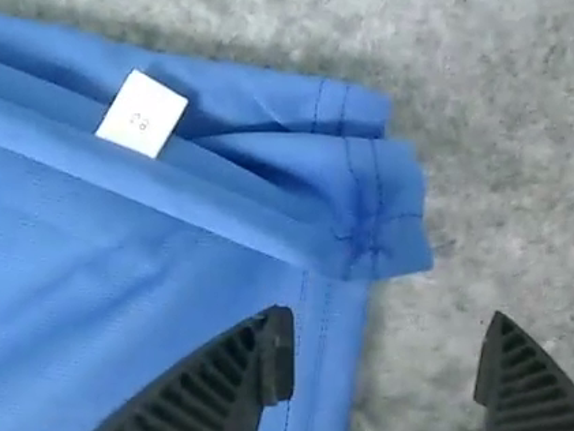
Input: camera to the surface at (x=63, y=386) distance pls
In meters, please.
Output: Around 0.181m.
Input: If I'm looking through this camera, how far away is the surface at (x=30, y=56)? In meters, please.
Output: Around 0.161m.
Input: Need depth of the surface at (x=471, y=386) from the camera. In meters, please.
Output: Around 0.184m.
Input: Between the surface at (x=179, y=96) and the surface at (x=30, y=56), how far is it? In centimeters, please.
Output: Around 3.9cm.
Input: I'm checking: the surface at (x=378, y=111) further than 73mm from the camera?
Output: Yes.
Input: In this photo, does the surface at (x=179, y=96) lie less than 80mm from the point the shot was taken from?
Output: No.
